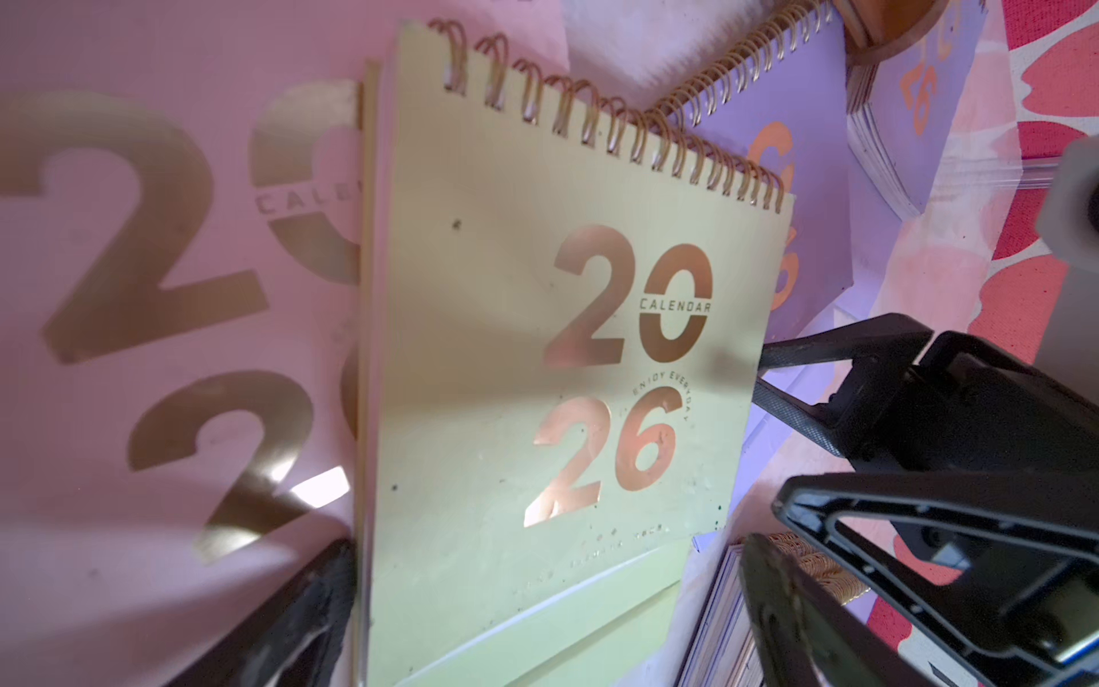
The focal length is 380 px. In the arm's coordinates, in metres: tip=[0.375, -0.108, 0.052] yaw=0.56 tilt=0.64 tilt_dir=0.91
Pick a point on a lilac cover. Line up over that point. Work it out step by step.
Lilac cover: at (913, 149)
Where the gripper would land: (516, 522)
Error right in the picture ≈ 0.298 m
Error up in the picture ≈ 0.116 m
Picture right, in the arm's axes = (cos(yaw), sin(yaw)) = (cos(0.56), sin(0.56)) = (0.847, 0.531)
Picture up, in the arm's axes = (-sin(yaw), cos(yaw)) = (-0.531, 0.847)
Move = error right * picture right + error up * picture up = 0.298 * (0.847, 0.531) + 0.116 * (-0.531, 0.847) = (0.191, 0.256) m
Goal = tip + move = (0.375, -0.108) + (0.191, 0.256) = (0.566, 0.148) m
Distance to move = sqrt(0.191^2 + 0.256^2) = 0.319 m
Already lined up (within 0.02 m)? 0.319 >= 0.02, so no
